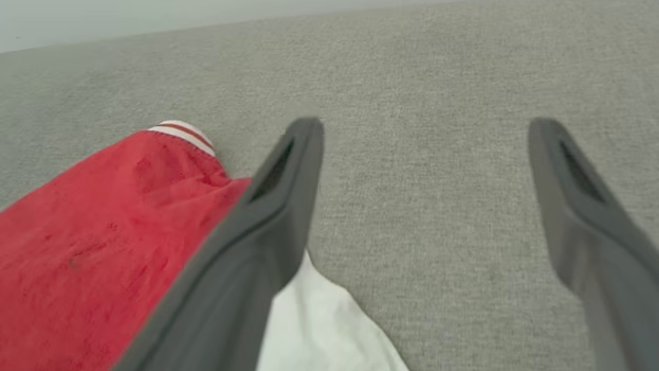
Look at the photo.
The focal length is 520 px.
- What depth would a depth sensor at the camera report for pixel <31, 53>? Use inches.
= 24.6
- Pixel <561, 55> or pixel <368, 351>: which one is nearer the camera?
= pixel <368, 351>
- Along the viewing direction, how far away is pixel <258, 199>? Use inches.
= 3.5
- Compare the depth of pixel <593, 235> and pixel <11, 330>; which is closer to the camera?
= pixel <593, 235>
